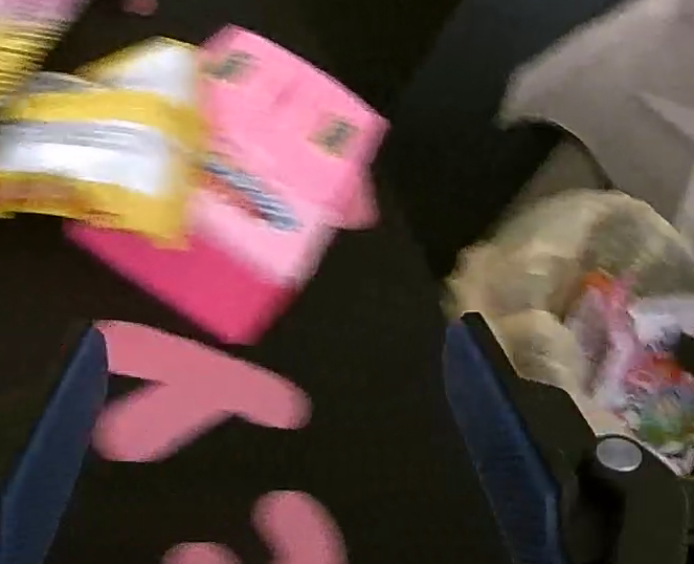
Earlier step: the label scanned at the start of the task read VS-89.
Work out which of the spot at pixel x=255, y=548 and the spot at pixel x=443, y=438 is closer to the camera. The spot at pixel x=255, y=548
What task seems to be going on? The gripper seems to be picking up packages or wrappers and putting them in a bag, though the photo doesn't make this certain.
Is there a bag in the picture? Yes, there is an open, pale bag on the right side.
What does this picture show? A blurry view between two dark blue gripper jaws shows a pink package, a yellow-and-white package and flat pink shapes on a dark surface, with an open bag of colorful contents on the right.
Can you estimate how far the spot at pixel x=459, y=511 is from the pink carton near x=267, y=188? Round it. 14 cm
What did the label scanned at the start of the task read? VS-89
